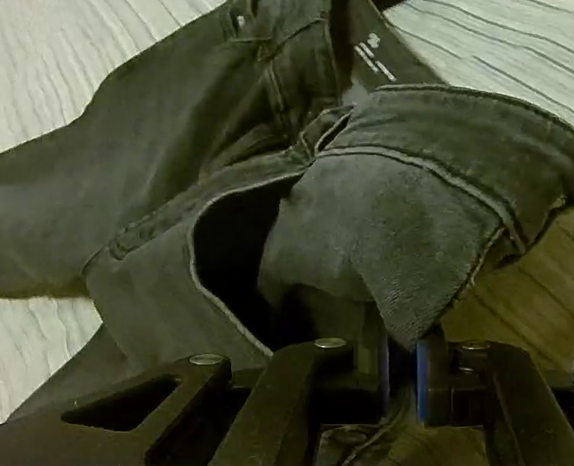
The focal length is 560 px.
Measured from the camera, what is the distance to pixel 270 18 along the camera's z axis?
1.345 ft

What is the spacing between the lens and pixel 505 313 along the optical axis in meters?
0.255

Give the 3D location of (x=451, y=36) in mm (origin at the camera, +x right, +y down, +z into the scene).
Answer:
(102, -125, 334)

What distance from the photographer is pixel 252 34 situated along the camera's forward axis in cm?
41.7

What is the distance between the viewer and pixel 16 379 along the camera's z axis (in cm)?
46.6

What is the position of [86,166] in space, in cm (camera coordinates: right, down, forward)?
(-18.5, -5.6, 49.3)

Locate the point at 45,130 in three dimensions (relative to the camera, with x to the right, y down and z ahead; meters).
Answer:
(-0.272, -0.106, 0.586)

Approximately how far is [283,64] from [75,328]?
0.265m

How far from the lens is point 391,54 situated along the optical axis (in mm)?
351

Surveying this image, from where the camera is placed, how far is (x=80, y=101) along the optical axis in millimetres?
566

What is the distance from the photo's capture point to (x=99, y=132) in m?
0.501

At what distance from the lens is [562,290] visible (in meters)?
0.243

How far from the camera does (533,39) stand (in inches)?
11.57
